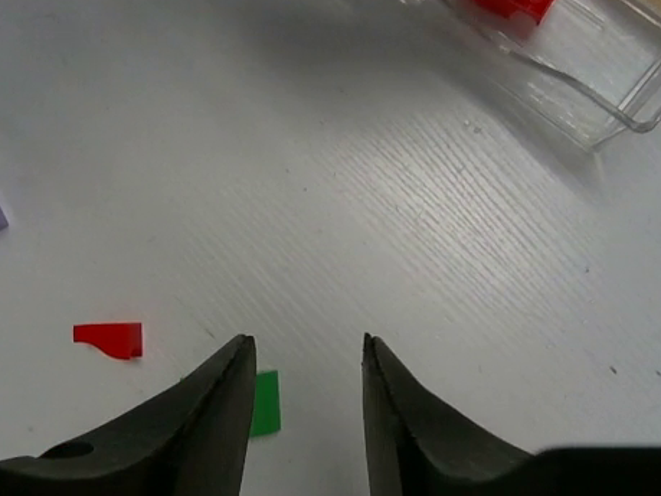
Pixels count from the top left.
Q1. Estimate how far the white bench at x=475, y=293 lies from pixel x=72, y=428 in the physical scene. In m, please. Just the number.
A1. 0.234

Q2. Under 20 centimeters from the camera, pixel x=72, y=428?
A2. No.

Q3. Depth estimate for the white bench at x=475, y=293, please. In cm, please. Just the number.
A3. 28.9

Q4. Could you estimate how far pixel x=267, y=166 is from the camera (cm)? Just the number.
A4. 30.9

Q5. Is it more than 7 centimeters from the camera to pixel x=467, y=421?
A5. Yes.

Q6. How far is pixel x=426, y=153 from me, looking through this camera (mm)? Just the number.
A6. 299

